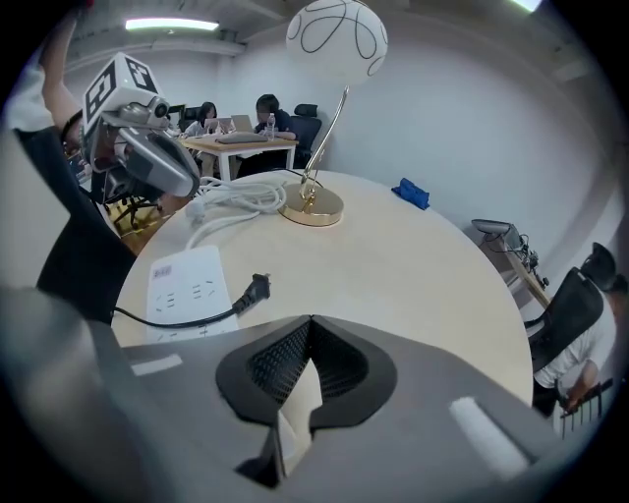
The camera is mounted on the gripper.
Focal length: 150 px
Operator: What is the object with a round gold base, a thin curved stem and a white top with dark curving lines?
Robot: A table lamp
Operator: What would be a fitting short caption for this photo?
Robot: Gripper's view of a round table in an office
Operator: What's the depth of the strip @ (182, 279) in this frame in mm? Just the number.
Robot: 125
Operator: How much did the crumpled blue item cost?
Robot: Can't tell from the photo
